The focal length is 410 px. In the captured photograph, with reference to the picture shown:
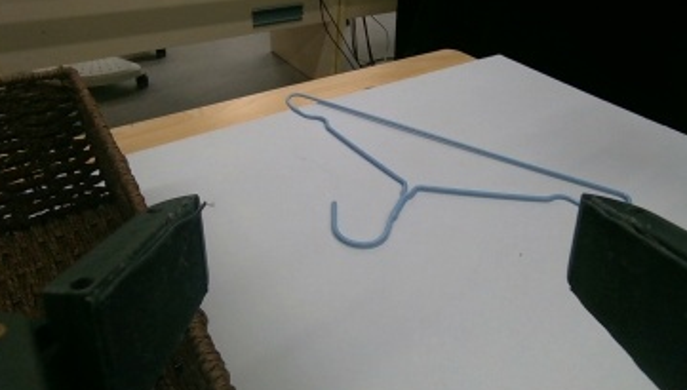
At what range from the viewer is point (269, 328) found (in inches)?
10.85

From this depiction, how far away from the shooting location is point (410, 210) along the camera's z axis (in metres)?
0.376

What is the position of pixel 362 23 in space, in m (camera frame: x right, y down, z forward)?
(0.088, -0.792, 1.893)

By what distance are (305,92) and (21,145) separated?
35.5 cm

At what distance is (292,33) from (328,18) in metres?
0.363

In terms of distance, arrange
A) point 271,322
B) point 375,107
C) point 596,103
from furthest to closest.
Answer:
point 596,103
point 375,107
point 271,322

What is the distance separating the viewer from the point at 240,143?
1.446ft

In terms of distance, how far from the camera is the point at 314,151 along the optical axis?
43.7 cm

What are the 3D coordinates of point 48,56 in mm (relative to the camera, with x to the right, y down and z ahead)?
(-848, -400, 1174)

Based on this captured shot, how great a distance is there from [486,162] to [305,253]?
0.229 m

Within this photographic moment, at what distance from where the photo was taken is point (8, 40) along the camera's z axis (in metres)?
1.102

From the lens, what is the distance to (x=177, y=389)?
0.231 meters

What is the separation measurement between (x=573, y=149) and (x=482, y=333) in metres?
0.296

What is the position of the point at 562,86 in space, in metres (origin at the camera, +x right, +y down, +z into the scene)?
(0.325, -0.161, 0.606)

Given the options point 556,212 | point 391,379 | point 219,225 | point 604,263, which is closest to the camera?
point 604,263

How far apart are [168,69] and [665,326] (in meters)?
2.101

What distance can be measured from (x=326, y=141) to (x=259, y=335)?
0.239m

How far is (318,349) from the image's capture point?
266 millimetres

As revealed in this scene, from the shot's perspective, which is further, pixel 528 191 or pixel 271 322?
pixel 528 191

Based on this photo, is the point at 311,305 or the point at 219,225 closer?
the point at 311,305

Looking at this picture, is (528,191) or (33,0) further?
(33,0)

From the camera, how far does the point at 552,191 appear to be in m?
0.410

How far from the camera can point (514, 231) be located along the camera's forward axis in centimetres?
36.2
